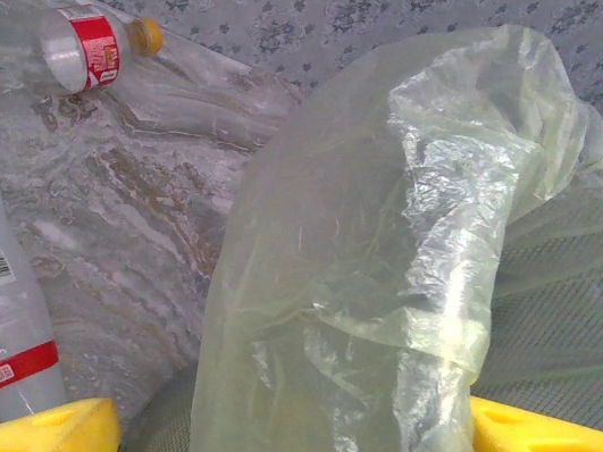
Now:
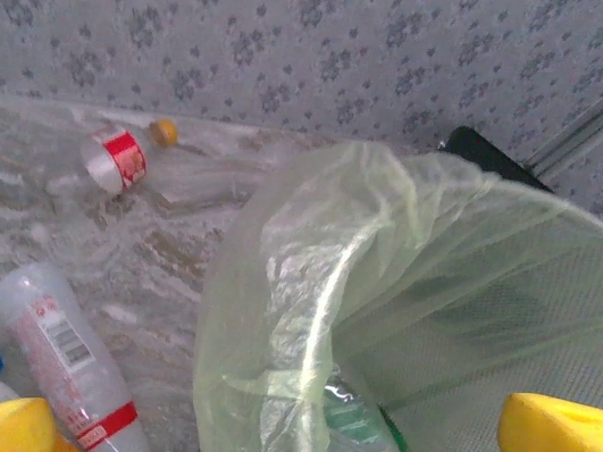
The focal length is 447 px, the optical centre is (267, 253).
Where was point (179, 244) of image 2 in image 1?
[142, 170]
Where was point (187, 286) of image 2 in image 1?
[144, 220]
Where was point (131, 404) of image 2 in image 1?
[52, 345]
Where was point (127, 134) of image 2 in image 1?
[104, 20]
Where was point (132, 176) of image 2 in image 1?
[100, 74]
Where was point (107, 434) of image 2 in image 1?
[15, 377]
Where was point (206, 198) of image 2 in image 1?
[181, 126]
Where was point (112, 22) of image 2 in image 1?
out of view
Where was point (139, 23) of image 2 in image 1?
out of view
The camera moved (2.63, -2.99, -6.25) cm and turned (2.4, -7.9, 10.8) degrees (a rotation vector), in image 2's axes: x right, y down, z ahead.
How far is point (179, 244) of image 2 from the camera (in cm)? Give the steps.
In image 1: (142, 170)
Lens distortion: small
With the camera's turn undone = (142, 170) rotated by (-2.4, 7.9, -10.8) degrees = (196, 210)
Disparity in y = 210 - 244 = -34 px
Pixels from centre = 210 - 253 = -43 px
Depth = (focal length * move down - pixels from centre * move ahead) / disparity = (447 * (-2.99) - (-43) * (-6.25)) / (-34) = (-1336.53 - 268.75) / (-34) = -1605.28 / (-34) = 47.2 cm
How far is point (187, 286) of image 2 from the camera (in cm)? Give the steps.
In image 1: (144, 220)
Lens distortion: small
With the camera's turn undone = (144, 220) rotated by (-2.4, 7.9, -10.8) degrees = (206, 257)
Disparity in y = 257 - 286 = -29 px
Pixels from centre = 257 - 253 = 4 px
Depth = (focal length * move down - pixels from centre * move ahead) / disparity = (447 * (-2.99) - 4 * (-6.25)) / (-29) = (-1336.53 - (-25)) / (-29) = -1311.53 / (-29) = 45.2 cm
